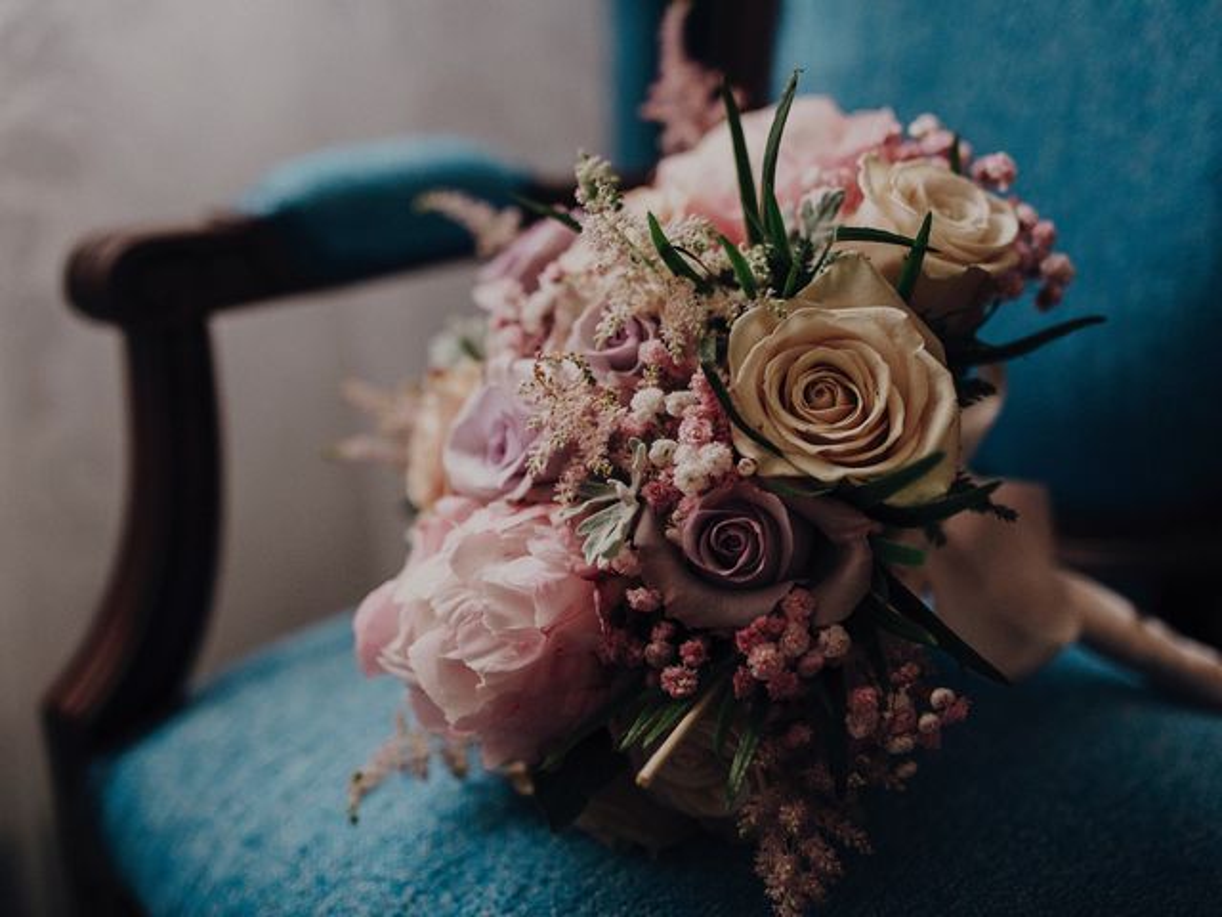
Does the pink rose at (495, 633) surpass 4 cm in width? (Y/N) Y
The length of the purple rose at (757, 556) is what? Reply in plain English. Taking its longest dimension, the purple rose at (757, 556) measures about 6.6 cm.
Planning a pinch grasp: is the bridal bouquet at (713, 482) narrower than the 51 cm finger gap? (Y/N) Y
